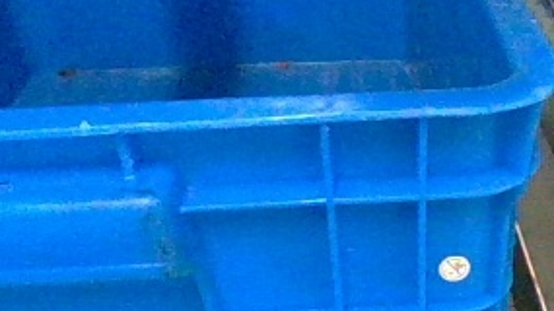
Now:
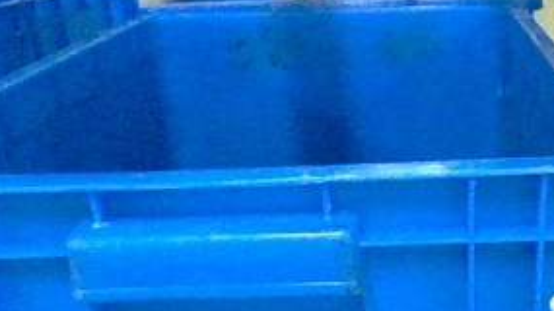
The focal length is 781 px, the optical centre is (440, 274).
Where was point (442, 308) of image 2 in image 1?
[301, 281]
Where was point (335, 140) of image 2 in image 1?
[210, 17]
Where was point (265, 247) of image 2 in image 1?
[45, 220]
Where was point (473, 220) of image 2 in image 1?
[331, 176]
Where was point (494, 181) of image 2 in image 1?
[356, 127]
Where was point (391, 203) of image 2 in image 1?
[220, 153]
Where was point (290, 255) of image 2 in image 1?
[82, 229]
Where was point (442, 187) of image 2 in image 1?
[286, 135]
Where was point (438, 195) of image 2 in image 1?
[283, 144]
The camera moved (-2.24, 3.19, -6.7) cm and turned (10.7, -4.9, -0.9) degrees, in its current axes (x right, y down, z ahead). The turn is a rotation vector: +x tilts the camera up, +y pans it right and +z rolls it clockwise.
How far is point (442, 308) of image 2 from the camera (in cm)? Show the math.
Match in image 1: (301, 281)
Lens distortion: small
Without the rotation = (301, 281) rotated by (-10.7, 4.9, 0.9) degrees = (366, 426)
Disparity in y = 426 - 308 = 118 px
Pixels from centre = 426 - 274 = 152 px
Depth = (focal length · move down - pixels from centre · move ahead) / disparity = (781 · 3.19 - 152 · (-6.7)) / 118 = (2491.39 - (-1018.4)) / 118 = 3509.79 / 118 = 29.7 cm
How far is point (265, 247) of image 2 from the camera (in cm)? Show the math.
Match in image 1: (45, 220)
Lens distortion: small
Without the rotation = (45, 220) rotated by (-10.7, 4.9, 0.9) degrees = (124, 360)
Disparity in x = 124 - 265 = -141 px
Pixels from centre = 124 - 440 = -316 px
Depth = (focal length · move right - pixels from centre · move ahead) / disparity = (781 · (-2.24) - (-316) · (-6.7)) / (-141) = (-1749.44 - 2117.2) / (-141) = -3866.64 / (-141) = 27.4 cm
